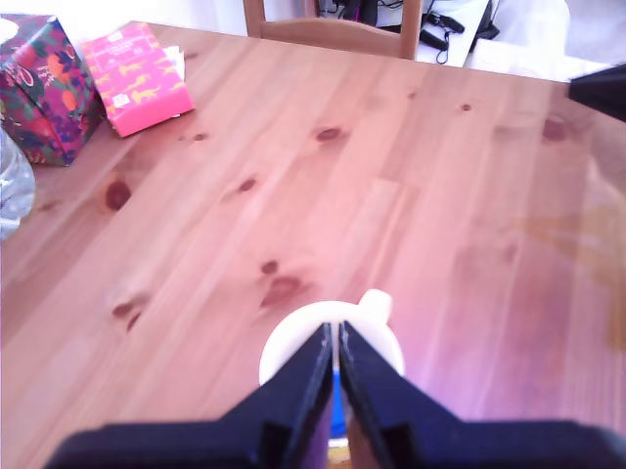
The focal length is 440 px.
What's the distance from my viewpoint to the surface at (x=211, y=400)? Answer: 0.330 meters
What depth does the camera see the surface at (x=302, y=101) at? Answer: 0.527 meters
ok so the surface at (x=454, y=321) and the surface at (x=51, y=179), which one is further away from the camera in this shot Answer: The surface at (x=51, y=179)
